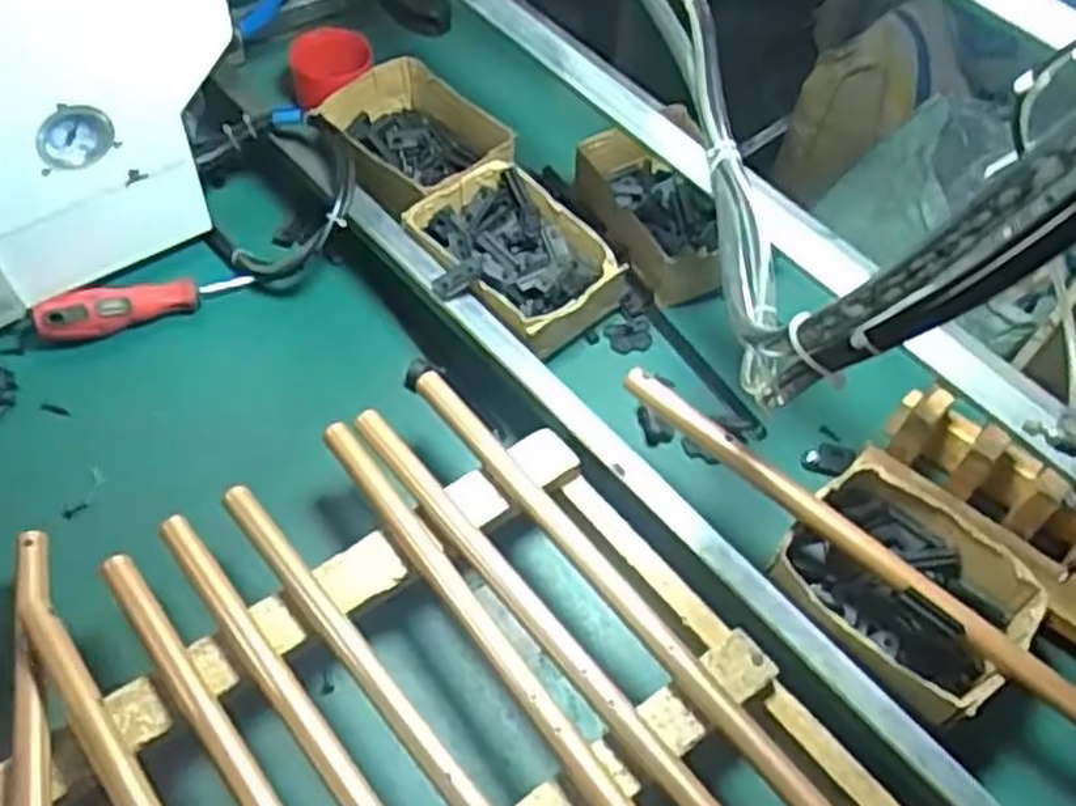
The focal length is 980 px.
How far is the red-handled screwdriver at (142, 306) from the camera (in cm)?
67.6
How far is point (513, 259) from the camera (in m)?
0.670
